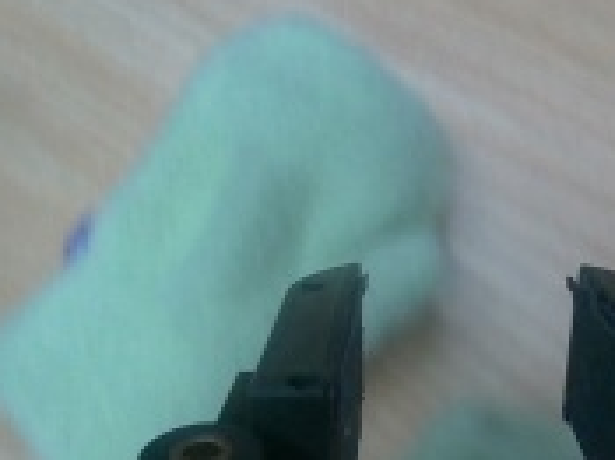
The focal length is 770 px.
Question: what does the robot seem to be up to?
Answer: probably picking up soft fabric items

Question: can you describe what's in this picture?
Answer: a soft-looking pale green fabric item, maybe a sock or mitten, lies on a light wood-grain surface, and part of something else green shows at the bottom. two dark gripper jaws are in the foreground, and there's a small purple-blue spot at the left edge of the fabric. the background is pretty blurry.

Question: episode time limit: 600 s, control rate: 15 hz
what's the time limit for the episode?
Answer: the episode time limit is 600 s.

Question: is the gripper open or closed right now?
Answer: it's open, with a clear gap between the two jaws.

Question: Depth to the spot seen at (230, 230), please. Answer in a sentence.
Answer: Along the camera's viewing axis, the spot seen at (230, 230) is 16.4 cm out.

